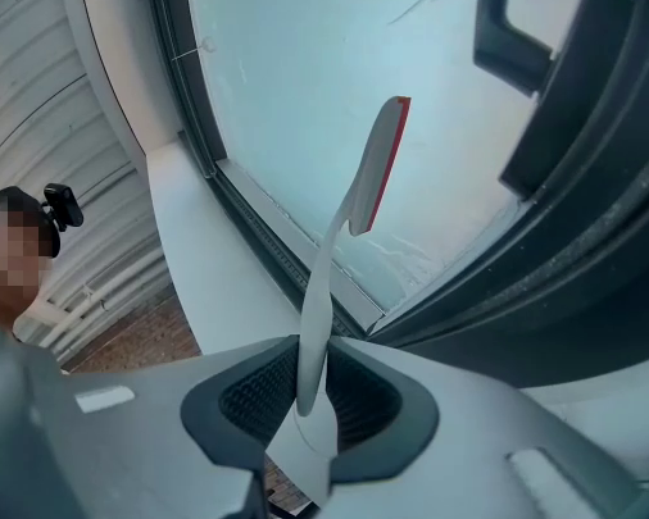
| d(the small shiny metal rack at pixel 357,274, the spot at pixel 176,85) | not visible |
| the spot at pixel 446,176 or the handle at pixel 314,346 farther away | the spot at pixel 446,176 |
| the spot at pixel 290,268 depth estimate | 425 mm |
| the spot at pixel 448,215 depth estimate | 141 mm |
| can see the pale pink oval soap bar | NO |
